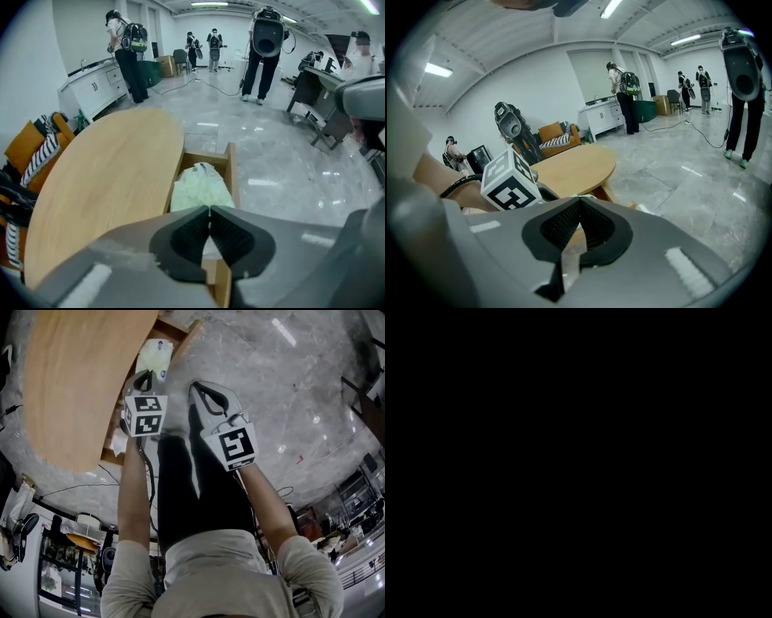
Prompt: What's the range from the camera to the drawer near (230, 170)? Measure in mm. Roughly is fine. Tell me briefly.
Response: Roughly 218 mm.

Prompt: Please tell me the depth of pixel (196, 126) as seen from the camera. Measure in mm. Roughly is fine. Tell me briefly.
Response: Depth: 995 mm.

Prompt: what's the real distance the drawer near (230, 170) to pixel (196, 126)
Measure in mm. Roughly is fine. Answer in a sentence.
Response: My estimate is 837 mm.

